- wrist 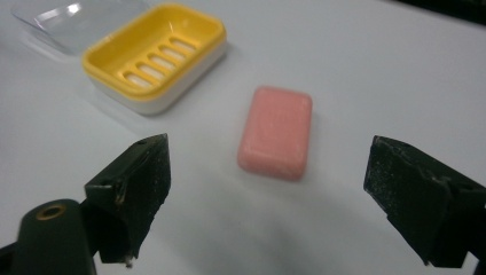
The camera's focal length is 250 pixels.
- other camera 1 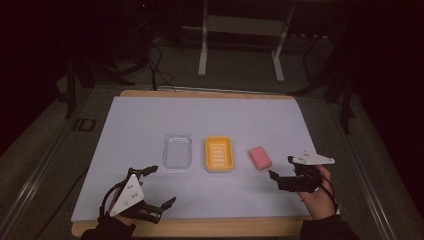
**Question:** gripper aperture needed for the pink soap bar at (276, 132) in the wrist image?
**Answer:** 5.0 centimetres

